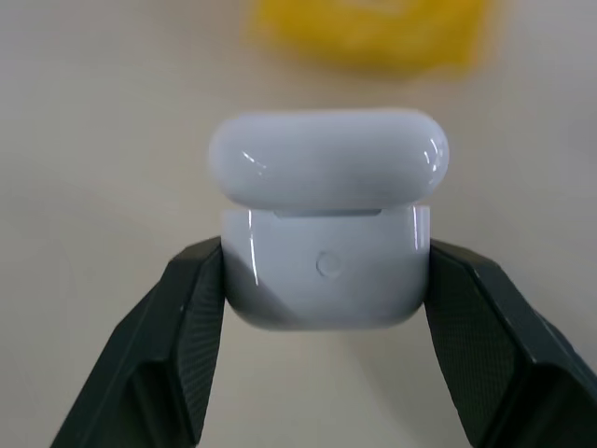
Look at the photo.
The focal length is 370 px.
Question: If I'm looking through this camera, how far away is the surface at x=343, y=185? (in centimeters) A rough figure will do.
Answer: I'd estimate 8 cm.

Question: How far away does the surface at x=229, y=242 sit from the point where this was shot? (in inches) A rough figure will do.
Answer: I'd estimate 3 in.

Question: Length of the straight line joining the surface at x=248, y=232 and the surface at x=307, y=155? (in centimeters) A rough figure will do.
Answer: Around 2 cm.

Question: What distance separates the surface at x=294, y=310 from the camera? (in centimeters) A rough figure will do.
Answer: Looks like 8 cm.

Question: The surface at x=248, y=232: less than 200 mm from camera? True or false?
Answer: true

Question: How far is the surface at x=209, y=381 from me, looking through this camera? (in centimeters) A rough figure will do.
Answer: Somewhere near 8 cm.

